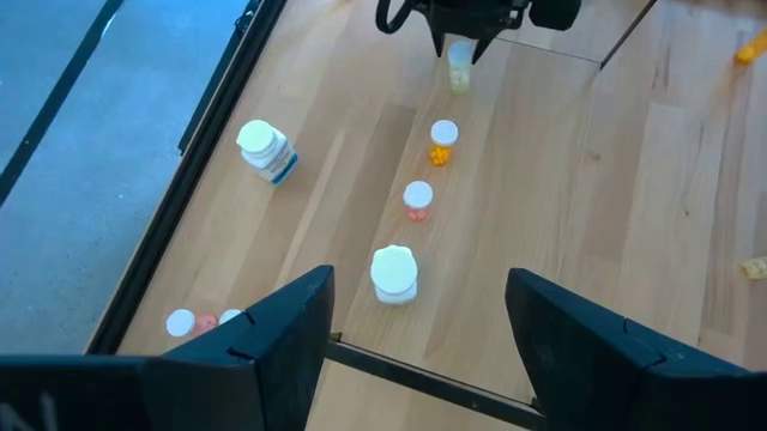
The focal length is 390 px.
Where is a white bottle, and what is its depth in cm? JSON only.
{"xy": [267, 151], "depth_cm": 42.6}
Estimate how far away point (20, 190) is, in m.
1.438
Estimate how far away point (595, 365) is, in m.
0.067
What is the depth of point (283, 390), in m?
0.070
